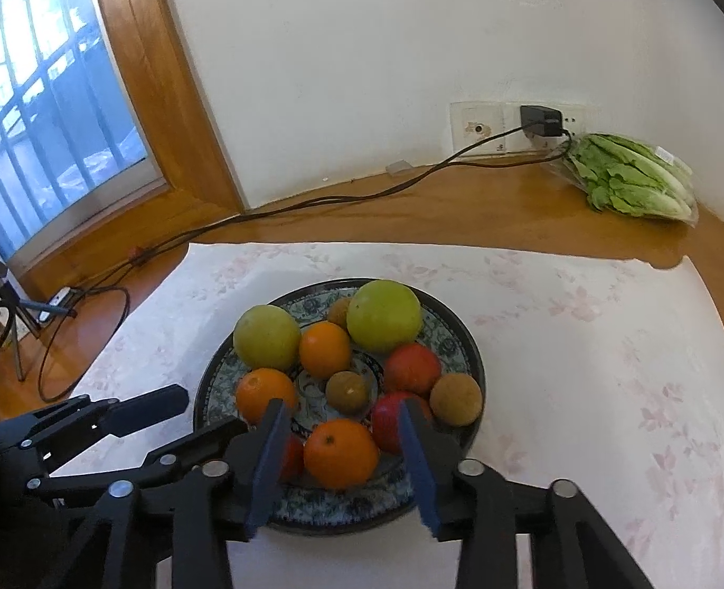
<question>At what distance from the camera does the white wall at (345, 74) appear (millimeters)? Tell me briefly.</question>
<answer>Approximately 369mm.</answer>
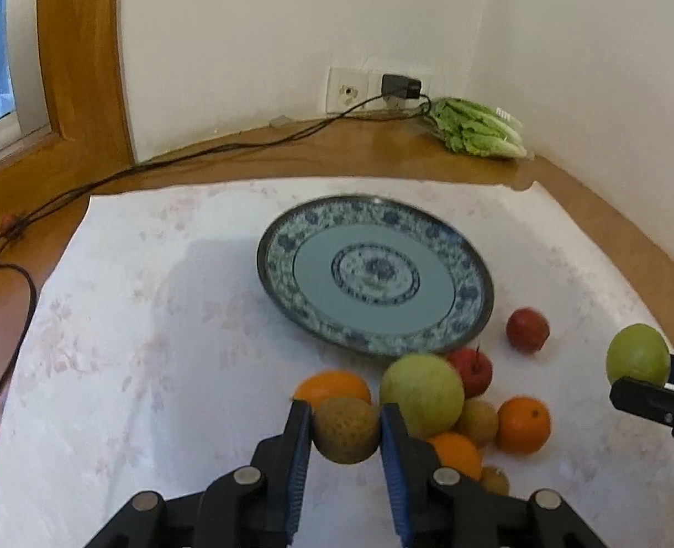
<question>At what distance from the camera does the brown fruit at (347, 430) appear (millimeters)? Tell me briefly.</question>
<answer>Approximately 102mm.</answer>
